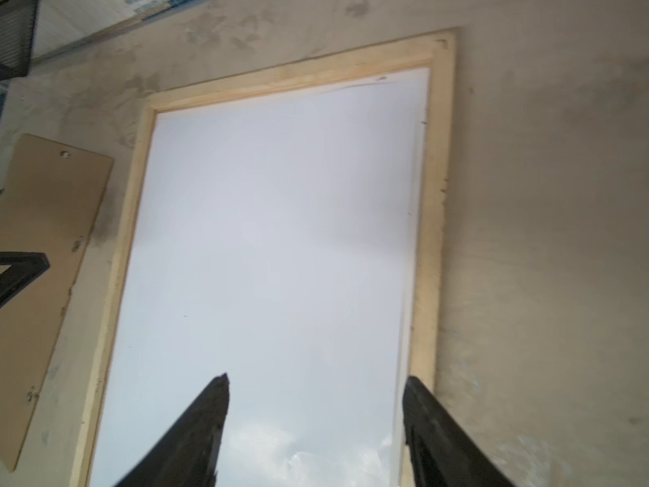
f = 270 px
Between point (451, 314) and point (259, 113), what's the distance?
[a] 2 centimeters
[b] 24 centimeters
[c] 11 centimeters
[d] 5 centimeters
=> b
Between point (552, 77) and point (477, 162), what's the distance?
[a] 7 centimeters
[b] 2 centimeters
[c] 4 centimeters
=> a
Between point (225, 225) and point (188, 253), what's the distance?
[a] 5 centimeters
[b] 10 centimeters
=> a
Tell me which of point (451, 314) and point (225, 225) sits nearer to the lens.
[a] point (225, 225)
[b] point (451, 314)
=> b
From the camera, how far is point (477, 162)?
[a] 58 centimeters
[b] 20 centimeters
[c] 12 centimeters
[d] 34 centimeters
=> b
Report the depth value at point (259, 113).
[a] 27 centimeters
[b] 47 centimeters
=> a
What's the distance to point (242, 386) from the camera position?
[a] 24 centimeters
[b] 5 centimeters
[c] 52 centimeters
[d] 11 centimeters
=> a
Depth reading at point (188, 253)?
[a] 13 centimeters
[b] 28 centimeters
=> b
